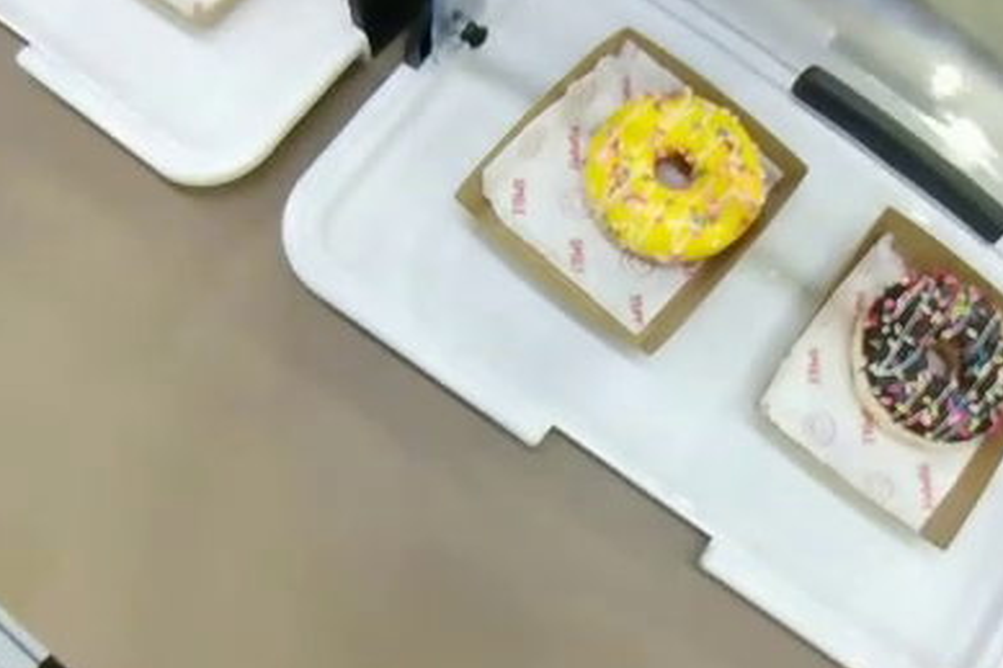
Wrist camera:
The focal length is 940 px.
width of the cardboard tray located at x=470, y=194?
13.7 cm, roughly.
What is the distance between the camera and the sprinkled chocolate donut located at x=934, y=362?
Estimated at 49.1 cm.
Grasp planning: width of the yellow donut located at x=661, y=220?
Something like 9.3 cm.
